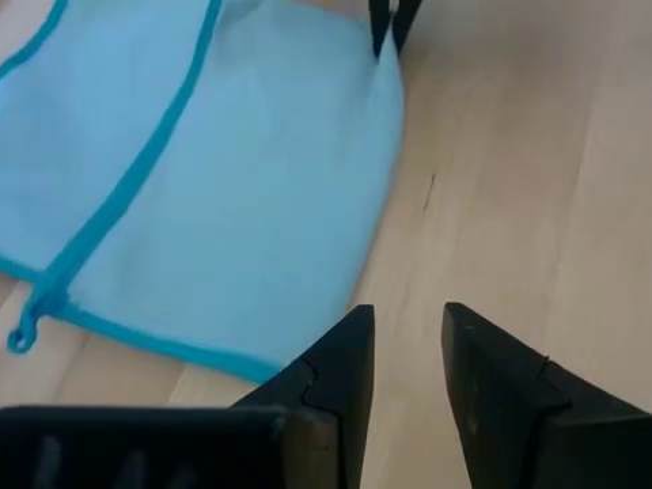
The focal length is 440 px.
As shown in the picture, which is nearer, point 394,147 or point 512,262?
point 512,262

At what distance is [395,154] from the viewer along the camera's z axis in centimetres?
21.9

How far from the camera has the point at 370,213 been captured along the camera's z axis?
0.208 metres

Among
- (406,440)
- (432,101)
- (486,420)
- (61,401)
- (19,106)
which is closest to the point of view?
(486,420)

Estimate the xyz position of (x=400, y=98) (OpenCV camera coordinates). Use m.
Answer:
(0.039, -0.077, 0.230)

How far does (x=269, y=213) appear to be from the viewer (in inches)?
8.47

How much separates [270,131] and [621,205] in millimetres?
176

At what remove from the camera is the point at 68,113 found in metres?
0.256

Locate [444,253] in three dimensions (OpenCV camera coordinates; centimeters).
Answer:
(5.4, 0.4, 19.6)

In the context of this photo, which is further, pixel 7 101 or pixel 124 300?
pixel 7 101

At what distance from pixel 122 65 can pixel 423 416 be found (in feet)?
0.817

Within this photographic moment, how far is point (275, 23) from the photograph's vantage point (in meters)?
0.263

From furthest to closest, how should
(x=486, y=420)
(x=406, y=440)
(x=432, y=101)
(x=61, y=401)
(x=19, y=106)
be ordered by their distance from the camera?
(x=19, y=106) → (x=432, y=101) → (x=61, y=401) → (x=406, y=440) → (x=486, y=420)

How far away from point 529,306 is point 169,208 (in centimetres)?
17.5

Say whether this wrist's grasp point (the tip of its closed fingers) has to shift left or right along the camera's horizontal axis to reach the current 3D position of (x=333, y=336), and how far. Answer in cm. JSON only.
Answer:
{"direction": "left", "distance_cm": 2.0}

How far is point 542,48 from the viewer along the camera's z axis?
23.3 centimetres

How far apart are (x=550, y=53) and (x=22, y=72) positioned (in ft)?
0.989

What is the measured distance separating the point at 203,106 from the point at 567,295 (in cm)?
20.7

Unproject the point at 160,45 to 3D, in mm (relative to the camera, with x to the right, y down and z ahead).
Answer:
(-96, -116, 268)

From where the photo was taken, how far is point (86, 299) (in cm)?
21.1

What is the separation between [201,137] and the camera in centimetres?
23.8

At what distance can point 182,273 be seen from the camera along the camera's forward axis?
209mm

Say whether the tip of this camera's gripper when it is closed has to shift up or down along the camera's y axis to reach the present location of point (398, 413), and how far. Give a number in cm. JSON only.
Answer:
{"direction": "down", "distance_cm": 4.8}

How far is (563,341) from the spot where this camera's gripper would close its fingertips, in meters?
0.104

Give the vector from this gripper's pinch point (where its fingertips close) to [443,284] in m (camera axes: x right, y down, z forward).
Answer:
(0.031, -0.002, 0.083)

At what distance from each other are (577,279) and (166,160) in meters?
0.208

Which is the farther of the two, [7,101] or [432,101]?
[7,101]
